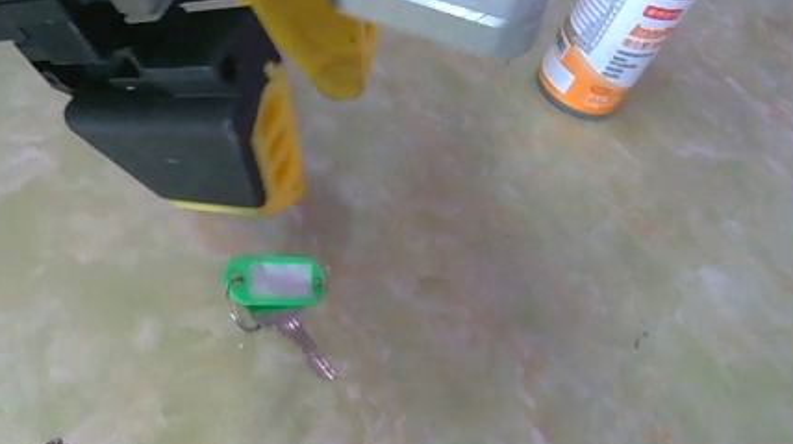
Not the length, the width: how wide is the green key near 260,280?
2.4cm.
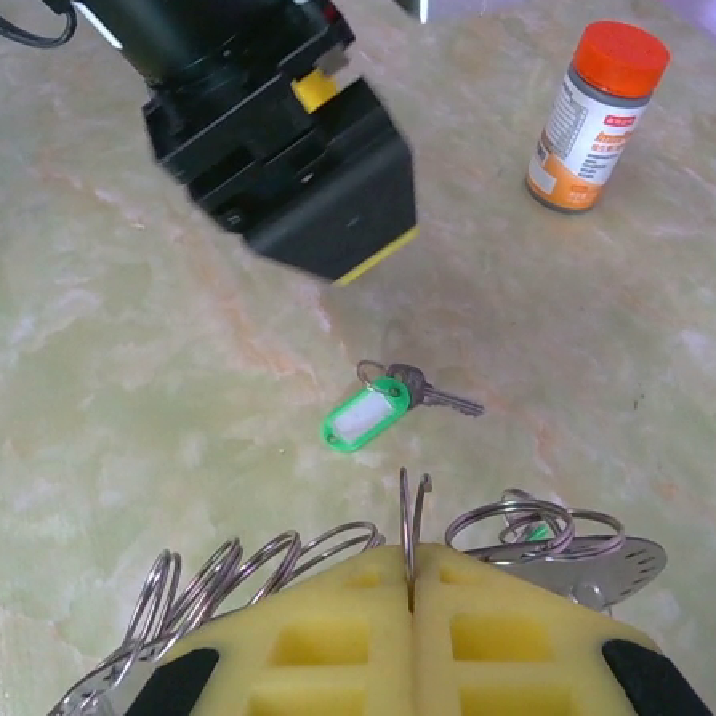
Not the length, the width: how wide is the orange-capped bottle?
5.0cm.
